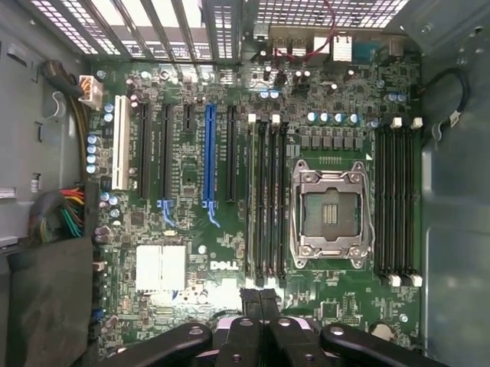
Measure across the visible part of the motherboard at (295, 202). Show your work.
Physical size ≈ 30.5 cm
Endpoints: (99, 206), (419, 200)
Size in pixels = sqrt((419 - 99)^2 + (206 - 200)^2) = 320 px
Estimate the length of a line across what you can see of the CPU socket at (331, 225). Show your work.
Physical size ≈ 8.2 cm
Endpoints: (331, 171), (331, 258)
Size in pixels = 258 - 171 = 87 px
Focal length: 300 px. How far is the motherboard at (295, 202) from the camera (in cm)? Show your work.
Depth = focal length * physical size / size in pixels = 300 * 30.5 / 320 = 28.6 cm
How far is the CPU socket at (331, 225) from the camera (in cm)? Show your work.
Depth = focal length * physical size / size in pixels = 300 * 8.2 / 87 = 28.3 cm
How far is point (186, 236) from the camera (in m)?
0.29
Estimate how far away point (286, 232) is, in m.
0.29
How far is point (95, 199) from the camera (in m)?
0.28
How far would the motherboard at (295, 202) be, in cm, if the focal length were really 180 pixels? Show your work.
Depth = focal length * physical size / size in pixels = 180 * 30.5 / 320 = 17.2 cm
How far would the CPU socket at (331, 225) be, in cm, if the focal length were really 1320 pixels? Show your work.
Depth = focal length * physical size / size in pixels = 1320 * 8.2 / 87 = 124.4 cm
